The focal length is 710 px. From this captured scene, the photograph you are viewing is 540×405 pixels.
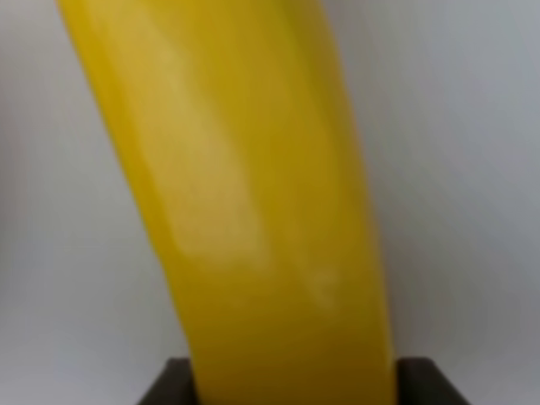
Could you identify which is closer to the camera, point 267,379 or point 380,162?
point 267,379

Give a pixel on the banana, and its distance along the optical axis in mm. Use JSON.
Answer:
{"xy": [258, 199], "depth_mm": 87}

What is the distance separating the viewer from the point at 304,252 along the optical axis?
0.09 meters

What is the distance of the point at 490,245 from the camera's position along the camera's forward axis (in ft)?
0.44

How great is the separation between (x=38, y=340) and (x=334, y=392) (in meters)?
0.07

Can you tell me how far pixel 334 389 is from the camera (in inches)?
3.68

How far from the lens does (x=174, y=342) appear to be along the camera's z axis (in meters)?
0.14

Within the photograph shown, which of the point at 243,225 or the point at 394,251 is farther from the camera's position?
the point at 394,251

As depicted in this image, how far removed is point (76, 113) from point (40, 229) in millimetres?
22

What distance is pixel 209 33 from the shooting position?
8.4 centimetres

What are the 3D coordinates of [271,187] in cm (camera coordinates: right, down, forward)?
(0.0, -0.2, 8.7)

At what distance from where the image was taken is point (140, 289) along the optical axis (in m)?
0.13

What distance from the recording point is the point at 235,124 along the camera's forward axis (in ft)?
0.28

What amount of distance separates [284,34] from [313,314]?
3.5 cm

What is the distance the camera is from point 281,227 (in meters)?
0.09

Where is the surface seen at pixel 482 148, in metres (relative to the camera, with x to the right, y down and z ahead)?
(0.039, -0.010, 0.130)

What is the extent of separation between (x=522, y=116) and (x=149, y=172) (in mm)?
73
